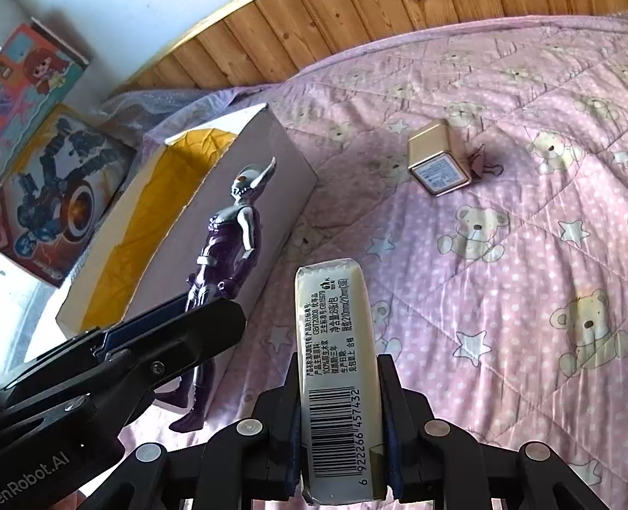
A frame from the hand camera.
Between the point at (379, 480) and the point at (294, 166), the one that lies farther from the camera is the point at (294, 166).
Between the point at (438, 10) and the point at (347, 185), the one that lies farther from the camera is the point at (438, 10).
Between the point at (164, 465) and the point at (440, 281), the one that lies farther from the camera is the point at (440, 281).
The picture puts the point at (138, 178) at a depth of 43.1 cm.
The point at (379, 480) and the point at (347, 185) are 32.8 cm apart.
